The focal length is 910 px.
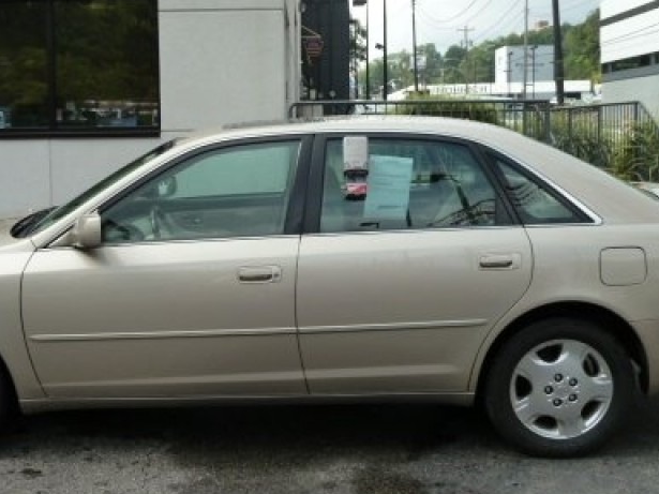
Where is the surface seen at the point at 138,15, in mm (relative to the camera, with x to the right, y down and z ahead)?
(-2040, -2476, 9533)

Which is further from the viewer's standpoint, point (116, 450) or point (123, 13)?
point (123, 13)

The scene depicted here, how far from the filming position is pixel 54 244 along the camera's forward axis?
4139 mm

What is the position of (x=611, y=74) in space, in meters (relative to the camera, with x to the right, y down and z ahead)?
(19.12, -11.76, 62.67)

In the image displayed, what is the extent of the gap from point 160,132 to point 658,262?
20.9ft

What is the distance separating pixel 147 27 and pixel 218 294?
20.4ft

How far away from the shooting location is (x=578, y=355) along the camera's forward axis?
4268 mm

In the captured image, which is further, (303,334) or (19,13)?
(19,13)

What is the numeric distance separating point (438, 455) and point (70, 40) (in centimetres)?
686

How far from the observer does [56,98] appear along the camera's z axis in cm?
959

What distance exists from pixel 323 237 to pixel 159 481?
4.31 ft

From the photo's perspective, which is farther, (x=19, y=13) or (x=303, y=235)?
(x=19, y=13)

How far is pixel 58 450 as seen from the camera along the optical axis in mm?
4428

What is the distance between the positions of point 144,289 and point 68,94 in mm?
6173

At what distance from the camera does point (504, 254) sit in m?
4.16

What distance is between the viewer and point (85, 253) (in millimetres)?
4112

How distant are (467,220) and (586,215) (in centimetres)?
54

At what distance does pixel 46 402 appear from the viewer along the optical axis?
421 cm

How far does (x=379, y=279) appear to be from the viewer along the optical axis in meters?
4.12

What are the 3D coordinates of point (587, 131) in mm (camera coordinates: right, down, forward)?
(3079, -1390, 11048)

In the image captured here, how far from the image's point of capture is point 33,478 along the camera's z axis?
4.11 m
